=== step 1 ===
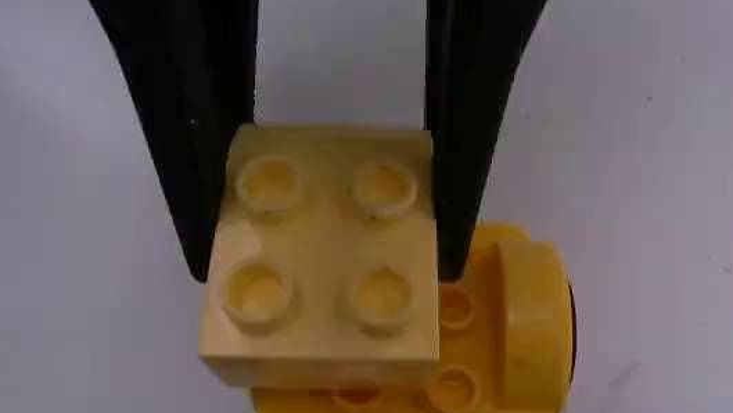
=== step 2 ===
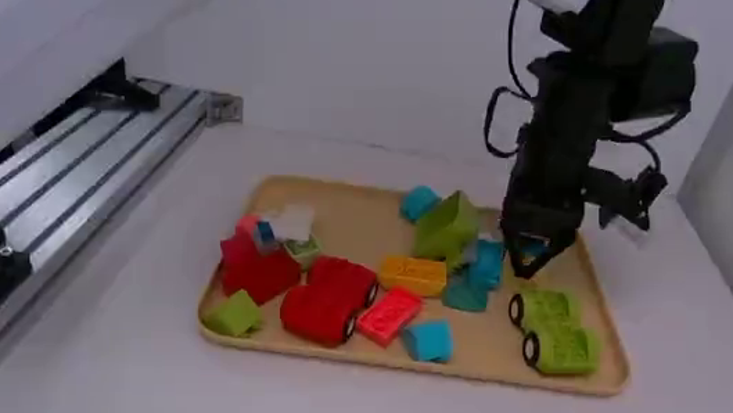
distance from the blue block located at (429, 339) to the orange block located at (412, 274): 8.1 cm.
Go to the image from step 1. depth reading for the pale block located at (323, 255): 7.7 cm.
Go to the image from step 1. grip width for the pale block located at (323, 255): 3.1 cm.
